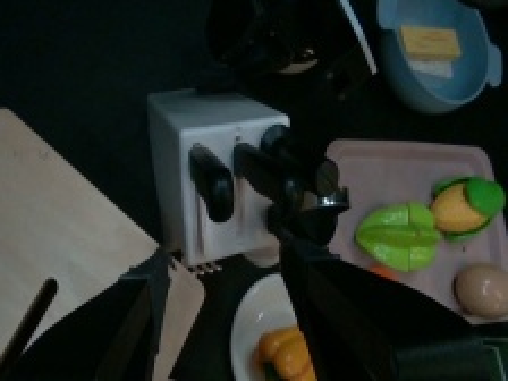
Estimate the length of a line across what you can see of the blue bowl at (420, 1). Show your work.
Actual span ≈ 11.5 cm
Opposite edges: (383, 67), (479, 16)
Span in the image = √((479 - 383)² + (67 - 16)²) = 109 px
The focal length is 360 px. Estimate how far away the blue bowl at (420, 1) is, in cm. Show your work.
Distance from the camera = focal length · actual span / span in the image = 360 · 11.5 / 109 = 38.0 cm
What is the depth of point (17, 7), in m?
0.328
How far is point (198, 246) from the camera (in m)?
0.214
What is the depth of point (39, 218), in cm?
19.5
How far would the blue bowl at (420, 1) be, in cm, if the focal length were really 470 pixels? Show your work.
Distance from the camera = focal length · actual span / span in the image = 470 · 11.5 / 109 = 49.6 cm
